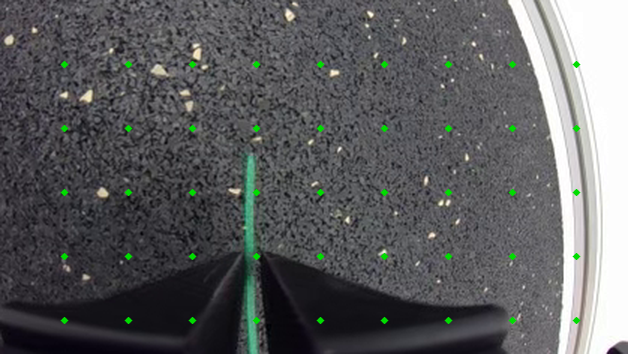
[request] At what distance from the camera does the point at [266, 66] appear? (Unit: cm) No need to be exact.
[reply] approximately 15cm
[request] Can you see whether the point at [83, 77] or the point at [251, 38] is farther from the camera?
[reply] the point at [251, 38]
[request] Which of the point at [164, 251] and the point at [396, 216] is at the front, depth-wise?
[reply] the point at [164, 251]
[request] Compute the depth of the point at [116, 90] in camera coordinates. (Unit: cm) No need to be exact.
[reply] approximately 12cm
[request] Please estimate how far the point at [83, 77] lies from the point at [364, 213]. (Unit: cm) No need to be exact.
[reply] approximately 14cm
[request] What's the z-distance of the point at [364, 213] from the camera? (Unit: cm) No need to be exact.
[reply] approximately 17cm
